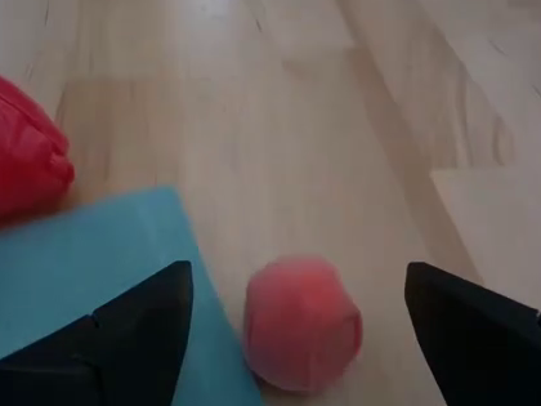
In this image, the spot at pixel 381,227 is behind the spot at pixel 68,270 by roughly 0.024 m.
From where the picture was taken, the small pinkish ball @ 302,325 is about 0.097 m away.
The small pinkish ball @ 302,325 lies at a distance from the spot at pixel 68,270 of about 0.074 m.
